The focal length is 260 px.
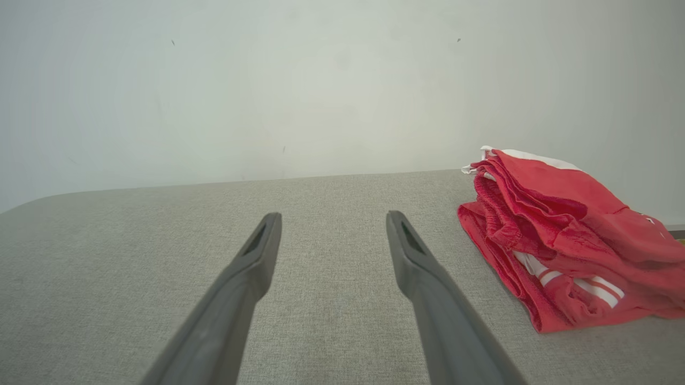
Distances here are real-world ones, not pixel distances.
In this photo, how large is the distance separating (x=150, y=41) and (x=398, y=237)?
0.698 m

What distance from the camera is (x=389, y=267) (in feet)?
0.857

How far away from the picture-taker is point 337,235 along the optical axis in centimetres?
30.9

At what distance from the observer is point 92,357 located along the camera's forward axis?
20.5 centimetres

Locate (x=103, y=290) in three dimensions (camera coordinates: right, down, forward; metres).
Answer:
(-0.247, 0.080, 0.260)

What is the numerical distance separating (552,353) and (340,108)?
544 mm

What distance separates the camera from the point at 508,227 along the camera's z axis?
21.9 centimetres

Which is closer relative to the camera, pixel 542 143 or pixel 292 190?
pixel 292 190

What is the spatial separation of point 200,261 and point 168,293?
44 mm

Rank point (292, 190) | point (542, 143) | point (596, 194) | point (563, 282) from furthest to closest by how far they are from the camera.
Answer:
point (542, 143) > point (292, 190) > point (596, 194) > point (563, 282)

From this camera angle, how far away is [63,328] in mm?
228

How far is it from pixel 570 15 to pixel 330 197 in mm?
585

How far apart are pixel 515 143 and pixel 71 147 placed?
1104 mm

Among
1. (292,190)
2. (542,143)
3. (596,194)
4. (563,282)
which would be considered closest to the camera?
(563,282)

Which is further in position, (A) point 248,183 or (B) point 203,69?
(B) point 203,69

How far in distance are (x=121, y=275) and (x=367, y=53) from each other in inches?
21.49

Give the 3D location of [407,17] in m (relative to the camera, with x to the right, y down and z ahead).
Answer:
(0.124, -0.374, 0.490)

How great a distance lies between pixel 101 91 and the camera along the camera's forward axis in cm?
57.3

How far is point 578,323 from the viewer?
188mm

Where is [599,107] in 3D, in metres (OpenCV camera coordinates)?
(0.577, -0.238, 0.561)

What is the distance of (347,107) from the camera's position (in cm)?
57.9

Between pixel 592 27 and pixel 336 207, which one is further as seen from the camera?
pixel 592 27

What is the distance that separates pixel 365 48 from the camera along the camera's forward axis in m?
0.521
